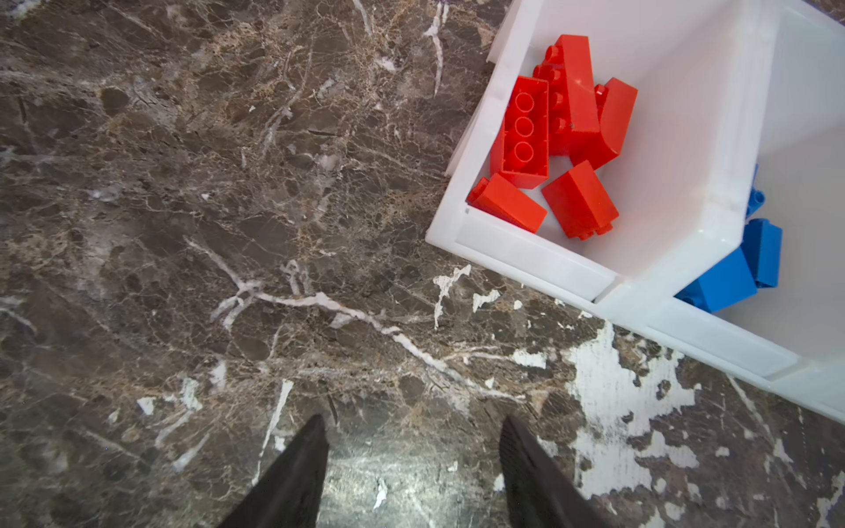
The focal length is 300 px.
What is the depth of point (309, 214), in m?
0.192
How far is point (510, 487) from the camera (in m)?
0.087
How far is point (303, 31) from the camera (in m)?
0.207
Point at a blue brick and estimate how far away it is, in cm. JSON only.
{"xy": [764, 235], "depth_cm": 19.2}
